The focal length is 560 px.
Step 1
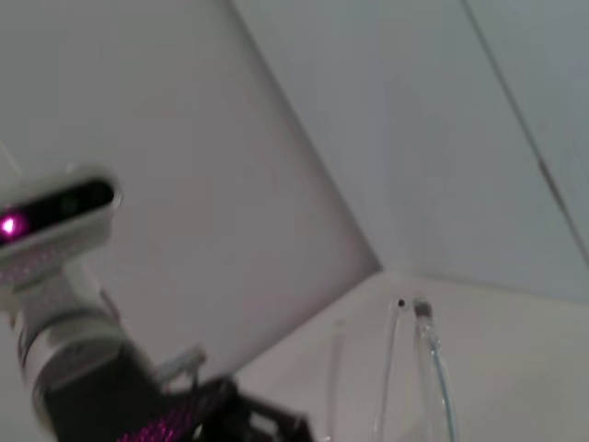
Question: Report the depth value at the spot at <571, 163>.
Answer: About 482 mm.

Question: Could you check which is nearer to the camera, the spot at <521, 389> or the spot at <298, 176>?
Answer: The spot at <521, 389>.

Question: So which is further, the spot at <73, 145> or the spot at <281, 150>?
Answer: The spot at <281, 150>.

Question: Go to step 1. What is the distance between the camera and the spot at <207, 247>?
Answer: About 780 mm.

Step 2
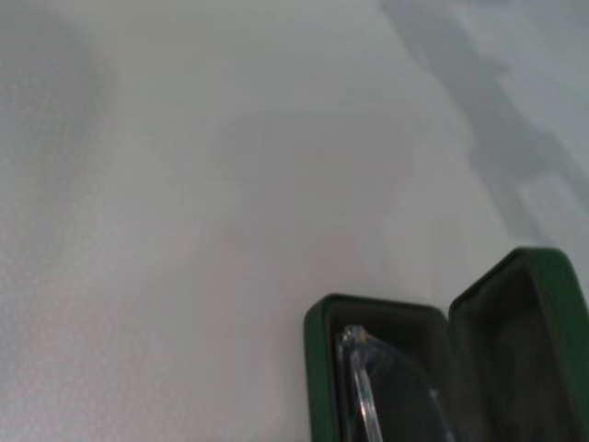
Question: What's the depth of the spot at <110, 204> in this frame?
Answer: About 215 mm.

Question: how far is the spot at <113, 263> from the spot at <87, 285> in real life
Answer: About 13 mm.

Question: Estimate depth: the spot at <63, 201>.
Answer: About 206 mm.

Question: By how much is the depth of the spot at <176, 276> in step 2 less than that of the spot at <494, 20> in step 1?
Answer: 250 mm.

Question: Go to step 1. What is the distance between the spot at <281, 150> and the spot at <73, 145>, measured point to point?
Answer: About 281 mm.

